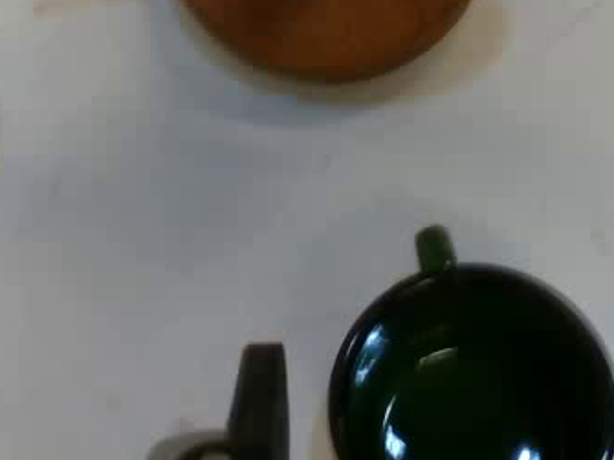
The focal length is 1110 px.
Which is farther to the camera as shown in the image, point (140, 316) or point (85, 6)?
point (85, 6)

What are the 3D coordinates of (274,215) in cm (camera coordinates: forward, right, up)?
(46.7, -1.4, 0.6)

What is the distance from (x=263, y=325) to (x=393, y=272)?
0.057 m

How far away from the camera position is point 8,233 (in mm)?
483

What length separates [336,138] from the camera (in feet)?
1.553

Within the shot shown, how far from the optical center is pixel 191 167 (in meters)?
0.480

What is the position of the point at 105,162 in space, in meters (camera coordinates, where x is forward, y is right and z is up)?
(0.487, -0.088, 0.030)

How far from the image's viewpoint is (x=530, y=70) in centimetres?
47.1

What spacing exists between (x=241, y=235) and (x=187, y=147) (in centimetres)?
4.9

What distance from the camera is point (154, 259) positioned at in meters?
0.469

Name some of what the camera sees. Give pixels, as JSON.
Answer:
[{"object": "green mug", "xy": [477, 404]}]

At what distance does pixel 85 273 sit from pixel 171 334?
1.86 inches

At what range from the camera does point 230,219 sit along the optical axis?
46.9cm

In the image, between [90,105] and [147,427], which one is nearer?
[147,427]

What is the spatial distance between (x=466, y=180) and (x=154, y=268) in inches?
5.34

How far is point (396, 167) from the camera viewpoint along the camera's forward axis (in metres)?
0.465

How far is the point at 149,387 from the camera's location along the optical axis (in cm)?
45.1
